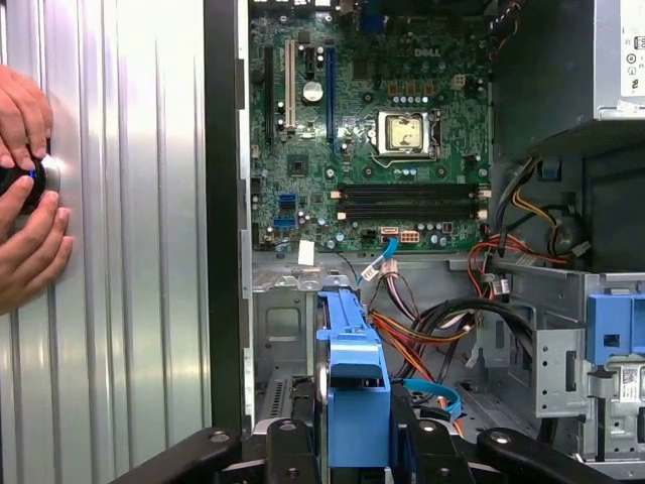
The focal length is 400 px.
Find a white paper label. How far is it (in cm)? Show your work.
Position in the image: (630, 385)
Edges: (629, 368), (629, 400)
Apparent size = 400 - 368 = 32 px
True size ≈ 2.2 cm
Depth = focal length × true size / apparent size = 400 × 2.2 / 32 = 27.5 cm
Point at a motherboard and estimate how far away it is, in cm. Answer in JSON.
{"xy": [370, 106], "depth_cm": 39.9}
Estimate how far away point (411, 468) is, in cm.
9.5
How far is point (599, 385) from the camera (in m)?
0.266
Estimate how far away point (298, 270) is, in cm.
37.5
